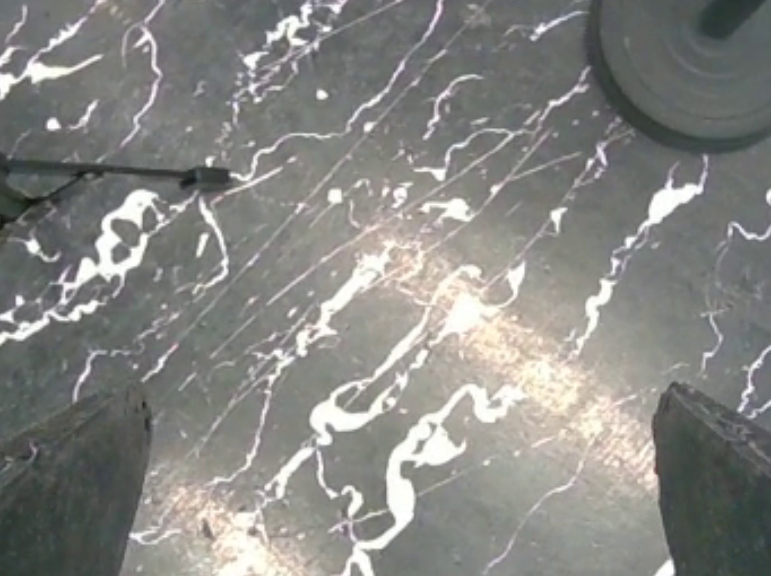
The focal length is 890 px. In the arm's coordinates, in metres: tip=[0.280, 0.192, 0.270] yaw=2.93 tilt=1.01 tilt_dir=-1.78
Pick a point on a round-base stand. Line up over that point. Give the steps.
Round-base stand: pixel (708, 30)
Where the gripper would land: (400, 410)
Gap right in the picture ≈ 0.137 m
Gap up in the picture ≈ 0.170 m
Picture right, in the arm's axes = (cos(yaw), sin(yaw)) = (cos(2.93), sin(2.93)) = (-0.978, 0.210)
Picture up, in the arm's axes = (-sin(yaw), cos(yaw)) = (-0.210, -0.978)
Move = gap right × picture right + gap up × picture up = 0.137 × (-0.978, 0.210) + 0.170 × (-0.210, -0.978) = (-0.170, -0.137) m
Target = tip + move = (0.280, 0.192) + (-0.170, -0.137) = (0.110, 0.055) m
Distance to move = √((-0.170)² + (-0.137)²) = 0.218 m
Lined up before the move (within 0.02 m)? 0.218 ≥ 0.02, so no
